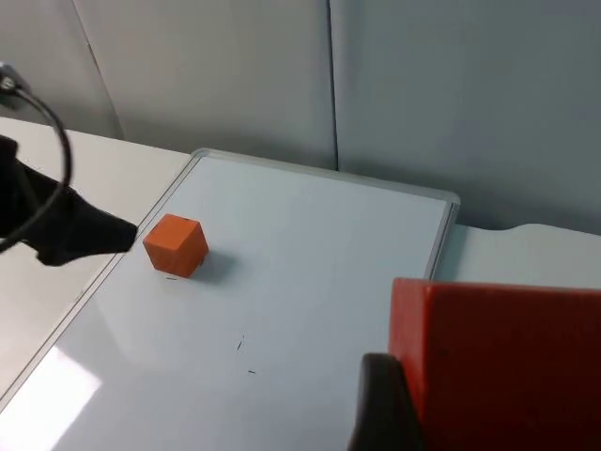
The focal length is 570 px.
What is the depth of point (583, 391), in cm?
9.7
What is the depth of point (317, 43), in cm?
70.3
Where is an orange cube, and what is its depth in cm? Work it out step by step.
Location: (176, 244)
Opposite edges: (157, 269), (198, 221)
Span in pixels = √((198 - 157)² + (269 - 221)²) = 63 px
Real span ≈ 7.9 cm
Depth = focal length · real span / span in pixels = 570 · 7.9 / 63 = 71.5 cm
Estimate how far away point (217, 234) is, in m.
0.745
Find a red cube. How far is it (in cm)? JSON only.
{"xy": [507, 361], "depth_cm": 9.7}
